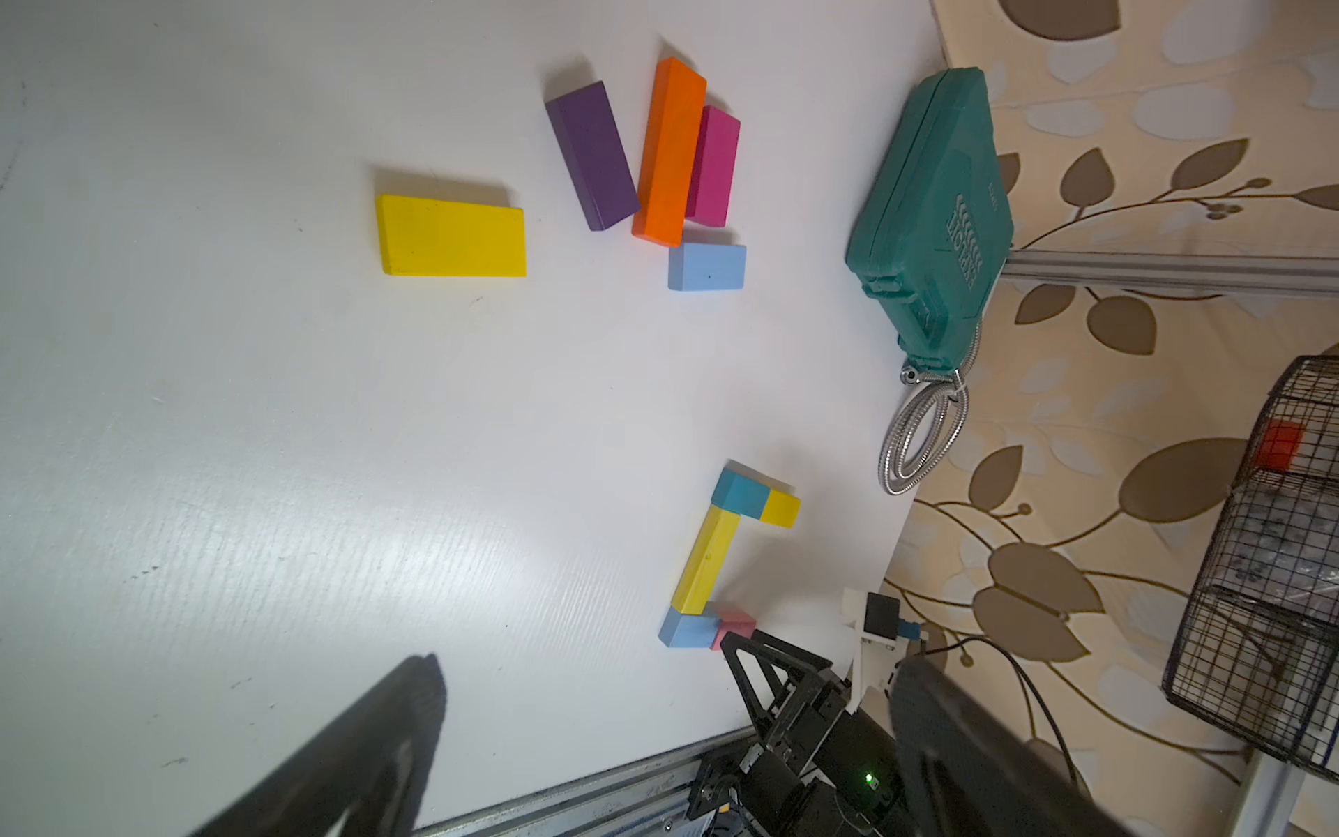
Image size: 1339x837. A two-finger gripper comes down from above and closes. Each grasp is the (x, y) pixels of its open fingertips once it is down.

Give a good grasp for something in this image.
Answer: [[552, 176], [628, 146]]

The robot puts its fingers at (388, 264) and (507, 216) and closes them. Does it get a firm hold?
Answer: No

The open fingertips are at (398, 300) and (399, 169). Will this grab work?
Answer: Yes

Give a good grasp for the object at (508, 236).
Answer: [[448, 174], [457, 301]]

